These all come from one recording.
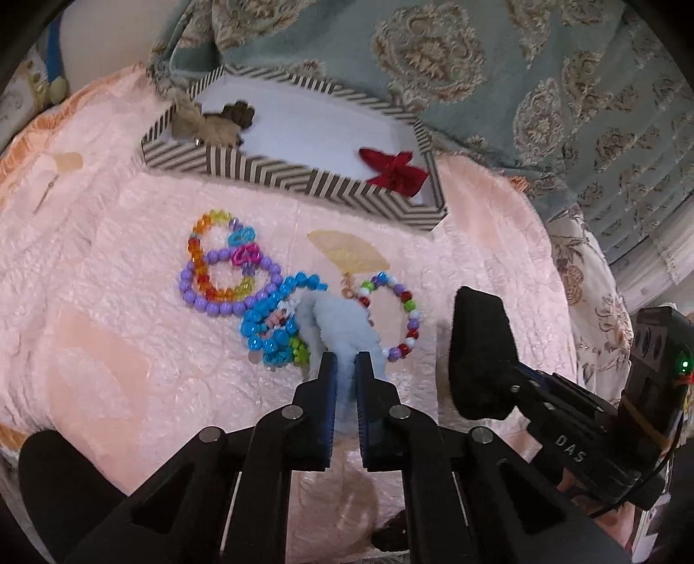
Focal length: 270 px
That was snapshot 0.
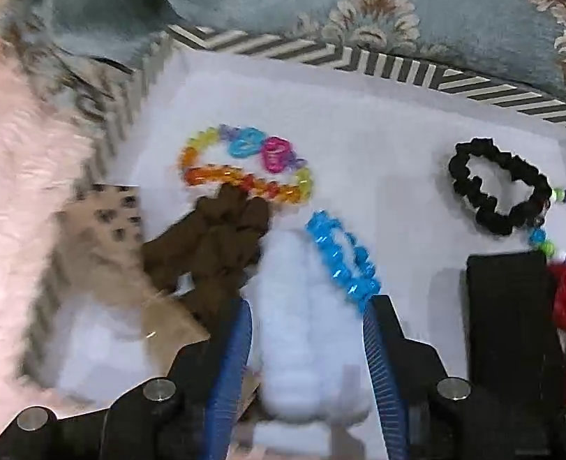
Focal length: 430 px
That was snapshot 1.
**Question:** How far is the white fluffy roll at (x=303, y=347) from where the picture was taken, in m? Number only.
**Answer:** 0.163

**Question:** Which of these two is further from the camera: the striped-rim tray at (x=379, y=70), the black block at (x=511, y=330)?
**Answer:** striped-rim tray

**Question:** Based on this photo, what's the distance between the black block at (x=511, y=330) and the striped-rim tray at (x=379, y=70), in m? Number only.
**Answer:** 0.175

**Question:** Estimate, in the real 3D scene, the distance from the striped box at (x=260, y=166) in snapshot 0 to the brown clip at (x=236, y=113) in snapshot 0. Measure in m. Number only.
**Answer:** 0.106

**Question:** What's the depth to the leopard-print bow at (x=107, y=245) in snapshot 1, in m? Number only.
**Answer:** 0.175

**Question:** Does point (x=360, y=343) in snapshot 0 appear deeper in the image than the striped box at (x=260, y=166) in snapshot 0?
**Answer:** Nope

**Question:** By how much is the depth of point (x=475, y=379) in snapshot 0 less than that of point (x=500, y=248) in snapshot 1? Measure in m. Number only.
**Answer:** 0.071

